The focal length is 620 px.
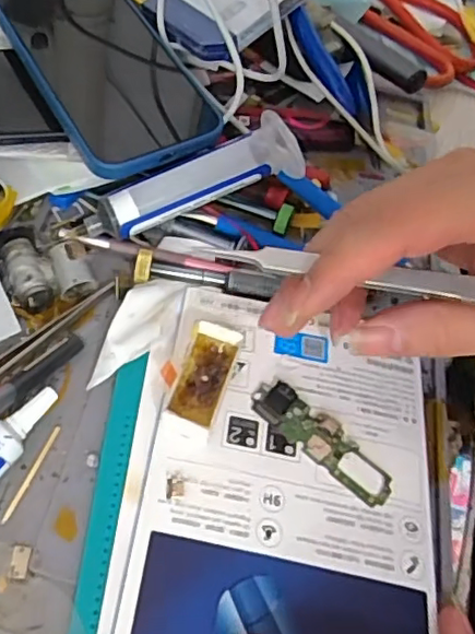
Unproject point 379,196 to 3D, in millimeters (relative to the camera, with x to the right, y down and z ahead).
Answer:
(55, -49, 246)

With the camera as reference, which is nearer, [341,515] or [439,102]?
[341,515]

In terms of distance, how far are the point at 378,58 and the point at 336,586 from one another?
321 millimetres

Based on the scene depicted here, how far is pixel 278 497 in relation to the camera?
0.265m

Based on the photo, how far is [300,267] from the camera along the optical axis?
246 millimetres

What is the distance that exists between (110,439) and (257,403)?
65 mm

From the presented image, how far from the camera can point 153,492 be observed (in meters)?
0.259

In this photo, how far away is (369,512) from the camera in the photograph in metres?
0.267

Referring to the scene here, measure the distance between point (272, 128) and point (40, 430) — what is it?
0.636ft

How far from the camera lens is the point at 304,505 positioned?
0.265m

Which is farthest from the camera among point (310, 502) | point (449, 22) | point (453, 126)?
point (449, 22)

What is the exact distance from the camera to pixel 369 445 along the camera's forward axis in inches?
11.12

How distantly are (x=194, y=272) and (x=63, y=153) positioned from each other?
0.099 meters

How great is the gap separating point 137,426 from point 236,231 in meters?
0.121

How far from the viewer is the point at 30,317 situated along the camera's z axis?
298 mm

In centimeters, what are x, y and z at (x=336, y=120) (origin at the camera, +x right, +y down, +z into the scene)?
(6.4, -12.9, 39.8)

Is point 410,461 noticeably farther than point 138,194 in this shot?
No

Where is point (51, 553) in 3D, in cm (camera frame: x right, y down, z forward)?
(-7.3, 9.0, 25.1)

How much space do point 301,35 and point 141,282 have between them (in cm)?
20.4

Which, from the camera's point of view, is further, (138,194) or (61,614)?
(138,194)

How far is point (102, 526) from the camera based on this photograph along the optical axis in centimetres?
25.6

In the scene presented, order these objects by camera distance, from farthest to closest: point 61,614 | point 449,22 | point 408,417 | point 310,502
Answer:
point 449,22 > point 408,417 > point 310,502 > point 61,614

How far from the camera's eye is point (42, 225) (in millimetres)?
331
